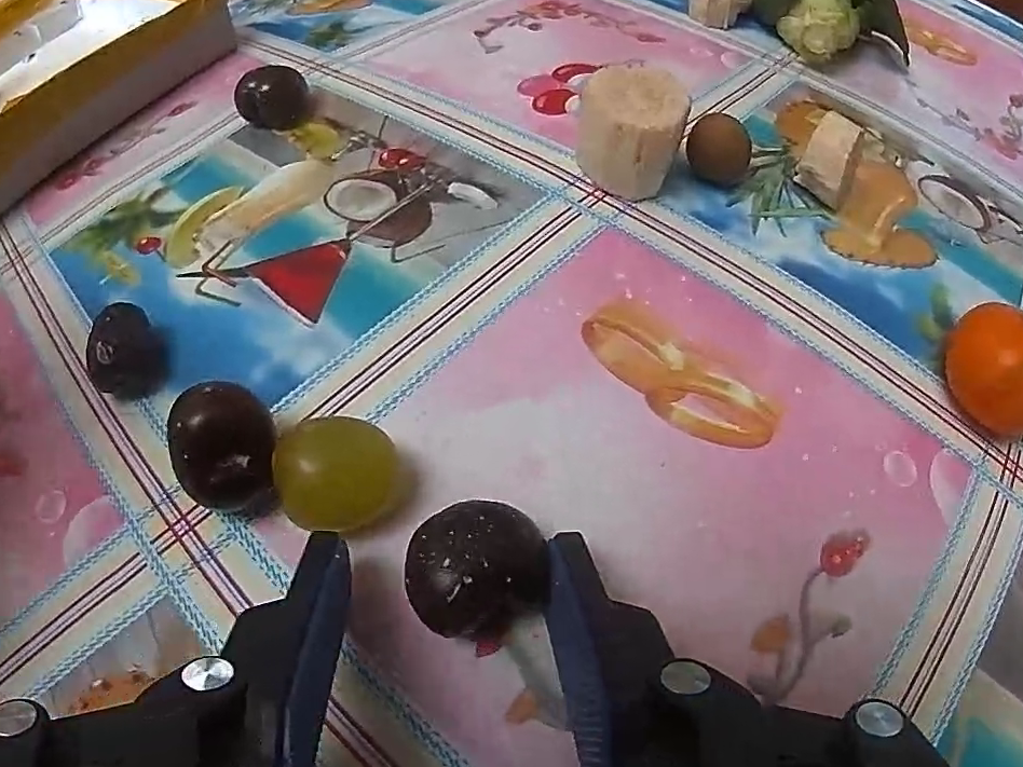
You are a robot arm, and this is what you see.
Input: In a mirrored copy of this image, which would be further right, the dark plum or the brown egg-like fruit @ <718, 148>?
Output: the dark plum
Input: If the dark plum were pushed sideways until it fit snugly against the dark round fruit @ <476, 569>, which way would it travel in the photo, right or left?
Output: right
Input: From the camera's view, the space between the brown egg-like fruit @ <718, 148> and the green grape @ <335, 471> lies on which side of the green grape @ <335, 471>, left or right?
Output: right
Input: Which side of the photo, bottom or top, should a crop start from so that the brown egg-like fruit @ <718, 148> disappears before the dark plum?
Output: top
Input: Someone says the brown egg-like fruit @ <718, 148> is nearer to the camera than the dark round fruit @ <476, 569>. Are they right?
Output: no
